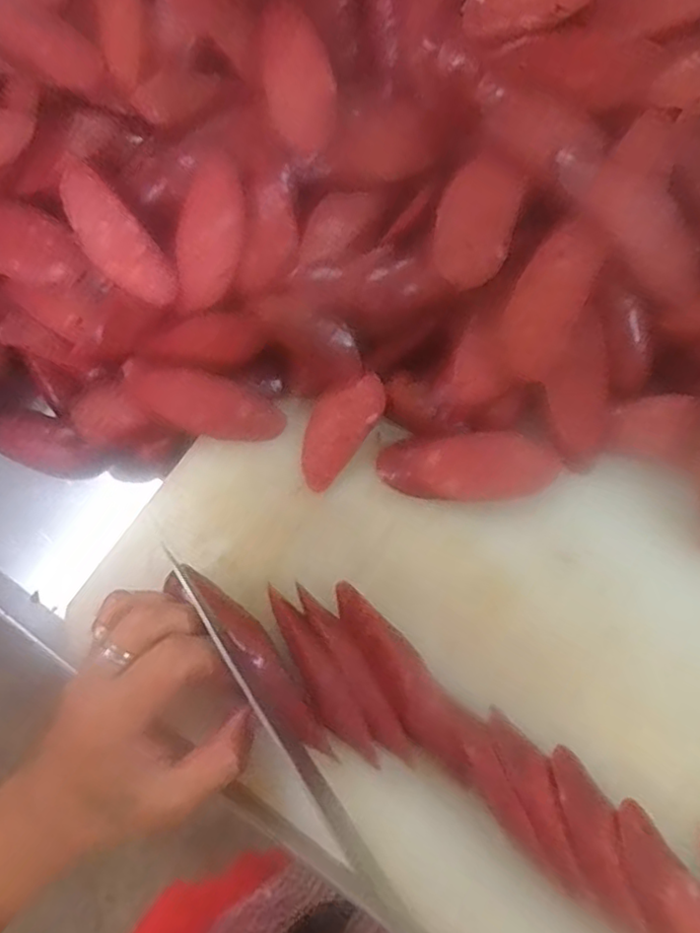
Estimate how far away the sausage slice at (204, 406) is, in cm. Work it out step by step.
Opposite edges: (123, 381), (285, 424)
True size ≈ 10.1 cm
Size in the image = sqrt((285 - 123)^2 + (424 - 381)^2) = 168 px
Focal length ≈ 650 px
Depth = focal length * true size / size in the image = 650 * 10.1 / 168 = 39.1 cm
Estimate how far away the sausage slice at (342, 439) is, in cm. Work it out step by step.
Opposite edges: (378, 378), (305, 482)
True size ≈ 7.4 cm
Size in the image = sqrt((378 - 305)^2 + (482 - 378)^2) = 127 px
Depth = focal length * true size / size in the image = 650 * 7.4 / 127 = 37.9 cm
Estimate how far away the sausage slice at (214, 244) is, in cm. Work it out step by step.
Opposite edges: (209, 156), (209, 309)
True size ≈ 8.6 cm
Size in the image = 309 - 156 = 153 px
Depth = focal length * true size / size in the image = 650 * 8.6 / 153 = 36.5 cm
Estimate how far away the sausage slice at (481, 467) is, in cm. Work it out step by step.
Opposite edges: (376, 467), (562, 467)
True size ≈ 10.6 cm
Size in the image = 562 - 376 = 186 px
Depth = focal length * true size / size in the image = 650 * 10.6 / 186 = 37.0 cm
